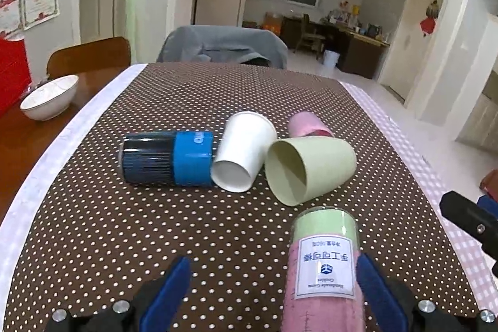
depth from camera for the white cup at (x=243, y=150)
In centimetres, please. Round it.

Somewhere near 27 centimetres.

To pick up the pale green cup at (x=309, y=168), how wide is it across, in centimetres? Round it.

Somewhere near 7 centimetres.

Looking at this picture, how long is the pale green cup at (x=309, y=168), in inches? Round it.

It measures roughly 5 inches.

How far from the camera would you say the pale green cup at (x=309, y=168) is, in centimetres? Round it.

Roughly 25 centimetres from the viewpoint.

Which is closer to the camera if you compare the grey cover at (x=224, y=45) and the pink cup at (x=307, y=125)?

That's the pink cup.

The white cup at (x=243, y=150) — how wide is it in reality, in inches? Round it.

Close to 2 inches.

